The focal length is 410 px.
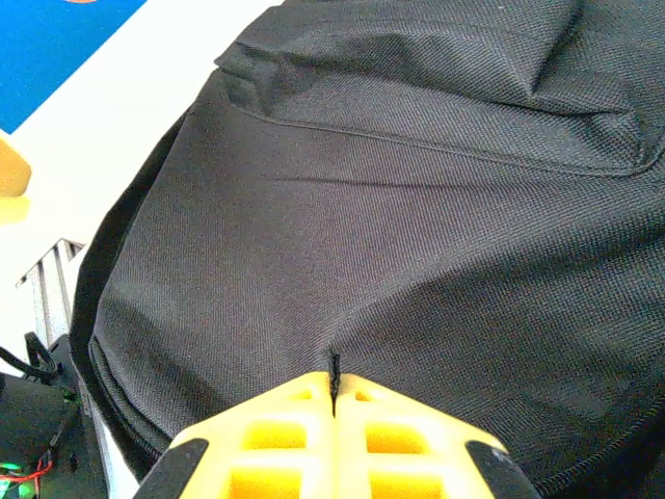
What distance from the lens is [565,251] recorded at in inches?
5.21

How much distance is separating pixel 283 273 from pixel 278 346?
0.033m

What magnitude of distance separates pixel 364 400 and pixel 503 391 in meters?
0.076

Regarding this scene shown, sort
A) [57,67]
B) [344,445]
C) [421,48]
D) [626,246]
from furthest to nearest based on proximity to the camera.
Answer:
[57,67] > [421,48] > [626,246] > [344,445]

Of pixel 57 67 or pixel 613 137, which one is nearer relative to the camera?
pixel 613 137

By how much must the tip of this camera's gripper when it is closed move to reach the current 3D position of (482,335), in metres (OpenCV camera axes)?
(0.051, -0.004, 0.047)

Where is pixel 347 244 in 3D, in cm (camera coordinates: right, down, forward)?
(0.7, -0.2, 17.5)

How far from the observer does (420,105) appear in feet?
0.562

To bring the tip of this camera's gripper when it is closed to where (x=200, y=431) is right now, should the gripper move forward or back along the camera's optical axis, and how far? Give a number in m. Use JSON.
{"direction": "back", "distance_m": 0.027}

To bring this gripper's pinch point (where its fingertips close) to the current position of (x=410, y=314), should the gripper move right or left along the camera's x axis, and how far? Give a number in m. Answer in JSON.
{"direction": "right", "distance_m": 0.028}

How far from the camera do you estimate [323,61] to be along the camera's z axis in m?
0.199

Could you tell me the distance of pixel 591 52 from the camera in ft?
0.487

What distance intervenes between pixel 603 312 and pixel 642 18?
0.371ft

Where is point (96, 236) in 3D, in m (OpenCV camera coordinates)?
(-0.136, -0.008, 0.235)

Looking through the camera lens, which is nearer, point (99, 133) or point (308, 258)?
point (308, 258)

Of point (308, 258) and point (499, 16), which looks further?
point (308, 258)

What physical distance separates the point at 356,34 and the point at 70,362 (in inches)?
15.01

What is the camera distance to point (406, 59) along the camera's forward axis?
169 mm

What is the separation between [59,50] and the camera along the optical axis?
0.477m

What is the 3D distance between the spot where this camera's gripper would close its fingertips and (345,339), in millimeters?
64

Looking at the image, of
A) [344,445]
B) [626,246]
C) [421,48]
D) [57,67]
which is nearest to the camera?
[344,445]

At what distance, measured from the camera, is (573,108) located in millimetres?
134

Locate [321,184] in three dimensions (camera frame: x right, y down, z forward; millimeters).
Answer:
(-4, -31, 194)

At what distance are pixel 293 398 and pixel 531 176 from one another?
0.118m

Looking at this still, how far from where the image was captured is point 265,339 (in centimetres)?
17.7

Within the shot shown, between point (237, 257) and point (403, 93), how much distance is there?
108 mm

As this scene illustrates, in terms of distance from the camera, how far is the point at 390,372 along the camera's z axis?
0.149 metres
